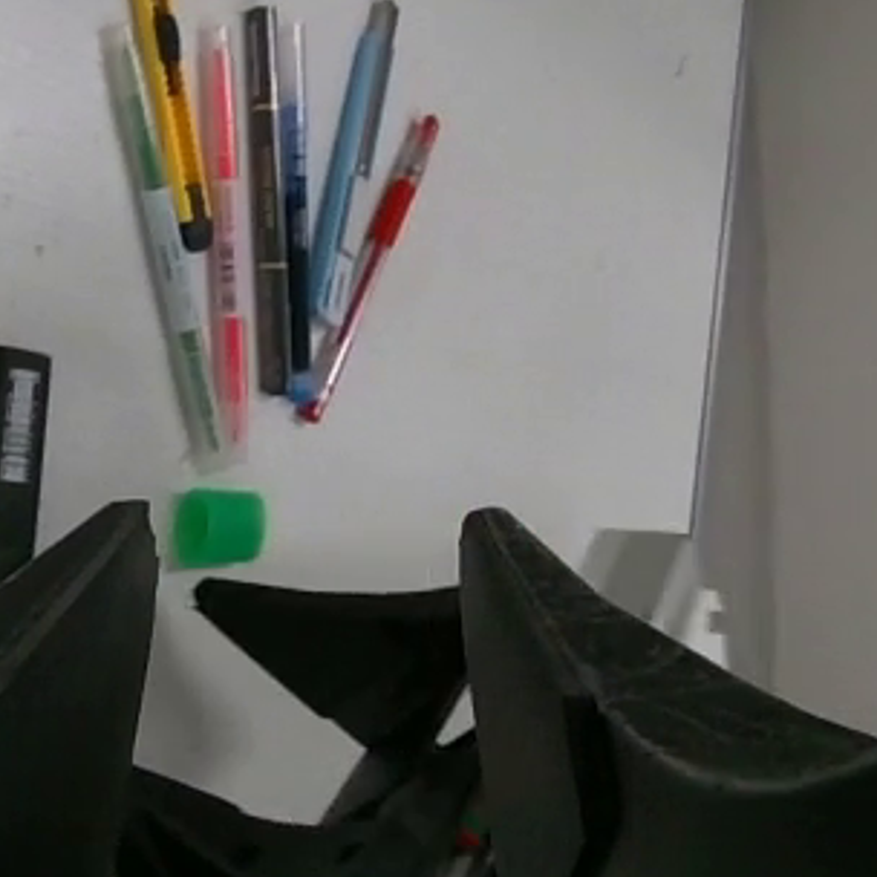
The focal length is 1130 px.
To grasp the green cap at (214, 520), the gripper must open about 3 cm.
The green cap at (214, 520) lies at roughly 39 cm from the camera.
